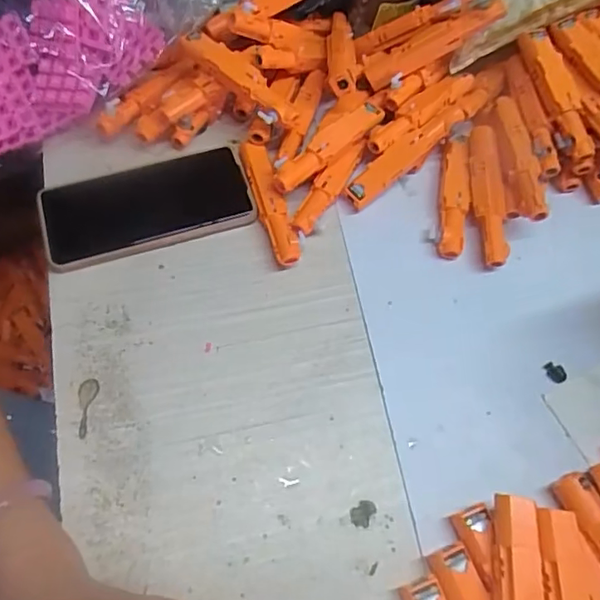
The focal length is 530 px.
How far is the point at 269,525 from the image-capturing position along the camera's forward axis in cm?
35.0

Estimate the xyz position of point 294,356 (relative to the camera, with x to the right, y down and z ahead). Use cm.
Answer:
(-0.5, 4.0, 39.4)

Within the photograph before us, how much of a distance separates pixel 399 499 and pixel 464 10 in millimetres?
387

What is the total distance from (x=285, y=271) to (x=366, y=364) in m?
0.094

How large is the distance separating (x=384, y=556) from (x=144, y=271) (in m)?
0.254

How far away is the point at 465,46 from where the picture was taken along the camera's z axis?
0.460 meters

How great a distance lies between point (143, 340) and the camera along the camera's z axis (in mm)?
385

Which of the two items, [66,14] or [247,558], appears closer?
[247,558]

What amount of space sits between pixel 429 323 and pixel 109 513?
257mm

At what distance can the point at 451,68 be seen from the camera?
0.476m

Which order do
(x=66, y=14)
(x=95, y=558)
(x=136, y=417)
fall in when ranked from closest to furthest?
(x=95, y=558)
(x=136, y=417)
(x=66, y=14)

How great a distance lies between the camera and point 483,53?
0.474 m

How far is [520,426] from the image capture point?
1.288ft

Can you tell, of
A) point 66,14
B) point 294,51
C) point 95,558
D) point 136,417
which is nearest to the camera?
point 95,558

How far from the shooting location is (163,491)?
0.349 m

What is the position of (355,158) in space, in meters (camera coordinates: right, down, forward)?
(0.046, -0.122, 0.451)

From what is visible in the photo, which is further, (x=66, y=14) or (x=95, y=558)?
(x=66, y=14)

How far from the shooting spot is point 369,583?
345 mm

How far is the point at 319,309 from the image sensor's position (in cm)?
41.1

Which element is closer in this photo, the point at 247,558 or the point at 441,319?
the point at 247,558

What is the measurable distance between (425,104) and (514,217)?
12.1 cm

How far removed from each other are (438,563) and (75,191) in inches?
14.51

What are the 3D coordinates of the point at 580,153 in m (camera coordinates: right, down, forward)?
(0.224, -0.119, 0.439)
